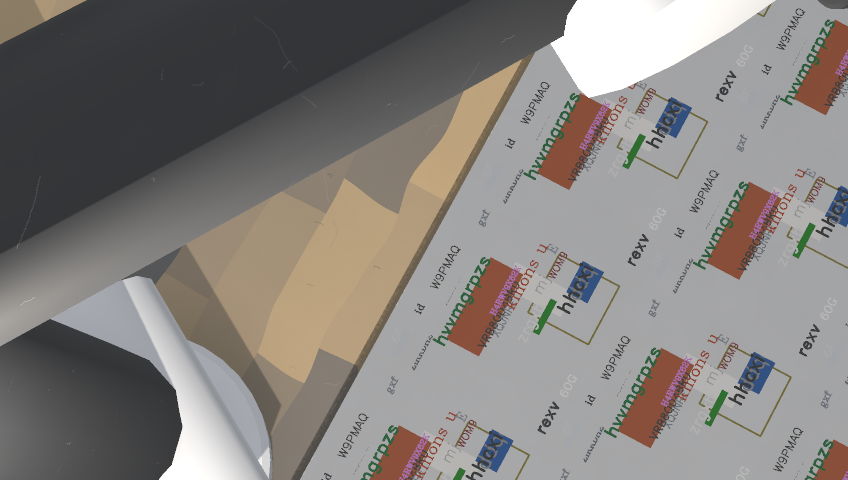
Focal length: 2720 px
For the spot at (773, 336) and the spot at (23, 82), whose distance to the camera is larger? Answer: spot at (773, 336)
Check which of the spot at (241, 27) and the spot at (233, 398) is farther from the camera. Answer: spot at (233, 398)
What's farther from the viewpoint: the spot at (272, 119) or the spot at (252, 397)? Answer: spot at (252, 397)
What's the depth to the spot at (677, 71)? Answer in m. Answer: 2.45
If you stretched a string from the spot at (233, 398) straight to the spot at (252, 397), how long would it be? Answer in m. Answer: 0.01
